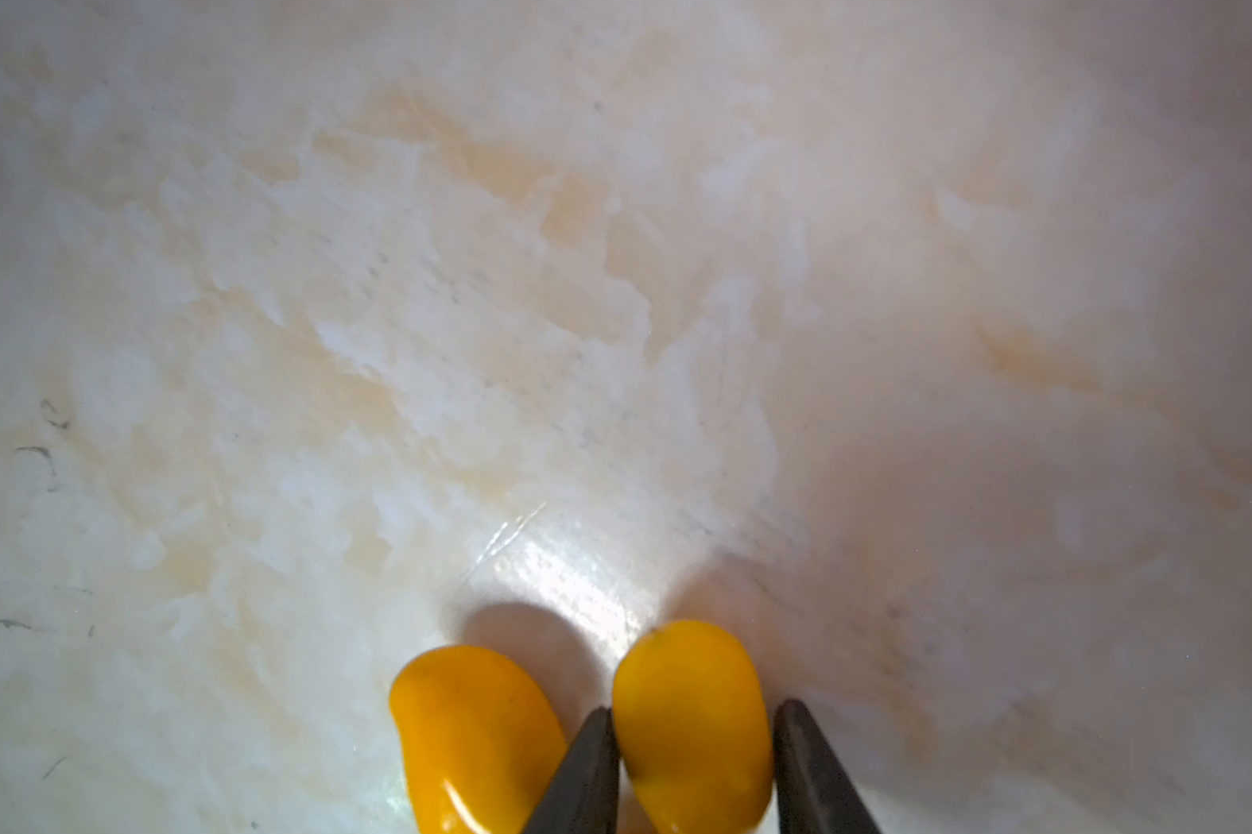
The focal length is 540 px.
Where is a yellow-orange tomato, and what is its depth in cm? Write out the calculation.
Location: (691, 715)
Edge pixels: (626, 764), (767, 722)
Apparent size = sqrt((767 - 626)**2 + (764 - 722)**2) = 147 px
Actual size ~ 2.4 cm
Distance from the camera = focal length * actual size / apparent size = 540 * 2.4 / 147 = 8.8 cm
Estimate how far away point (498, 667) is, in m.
0.100
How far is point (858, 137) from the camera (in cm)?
8.5
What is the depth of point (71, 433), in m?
0.129
